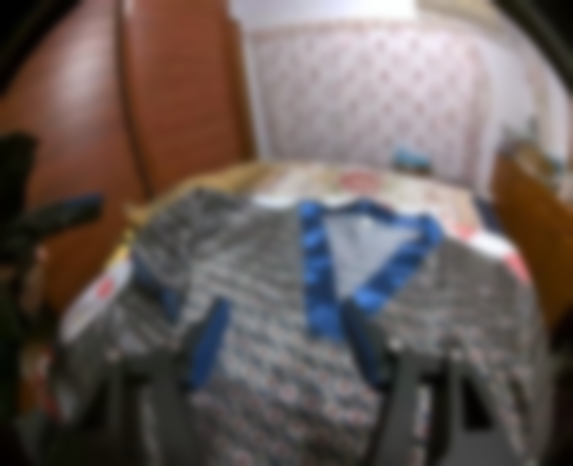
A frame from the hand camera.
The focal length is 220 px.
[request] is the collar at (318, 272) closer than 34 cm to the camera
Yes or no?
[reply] Yes.
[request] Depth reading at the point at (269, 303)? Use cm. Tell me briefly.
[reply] Close to 23.5 cm.
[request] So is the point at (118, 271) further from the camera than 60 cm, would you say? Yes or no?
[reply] No.
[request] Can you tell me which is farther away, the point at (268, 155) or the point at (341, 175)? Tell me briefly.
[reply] The point at (268, 155) is further.
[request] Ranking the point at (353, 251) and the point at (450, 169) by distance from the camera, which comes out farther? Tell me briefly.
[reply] I'd go with the point at (450, 169).
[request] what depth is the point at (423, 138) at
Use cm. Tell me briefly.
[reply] Maybe 147.9 cm.
